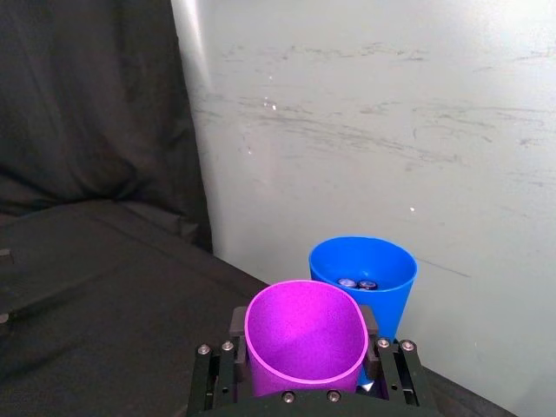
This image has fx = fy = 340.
Query: Checking: how far is the purple cup at column 305, row 340 from the spot at column 39, row 31?
Result: Approximately 69.5 cm.
Query: Checking: how far is the spot at column 64, row 234 from the blue cup at column 365, row 270?
Result: Approximately 57.9 cm.
Query: Checking: how far is the spot at column 525, row 51 from the spot at column 298, row 205?
Result: Approximately 47.5 cm.
